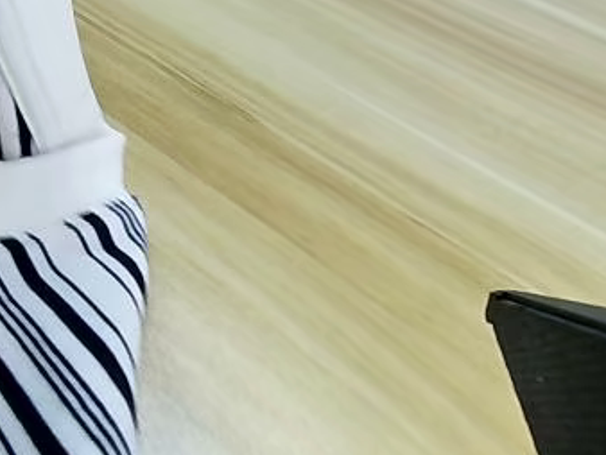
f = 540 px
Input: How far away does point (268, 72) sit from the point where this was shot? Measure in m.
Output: ~0.224 meters
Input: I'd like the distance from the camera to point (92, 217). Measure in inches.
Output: ~5.6 inches
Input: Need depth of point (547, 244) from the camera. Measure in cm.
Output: ~18.9 centimeters
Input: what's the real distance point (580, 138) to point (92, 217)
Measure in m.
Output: ~0.203 meters
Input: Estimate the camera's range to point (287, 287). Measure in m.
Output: ~0.146 meters
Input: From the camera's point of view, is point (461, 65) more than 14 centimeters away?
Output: yep
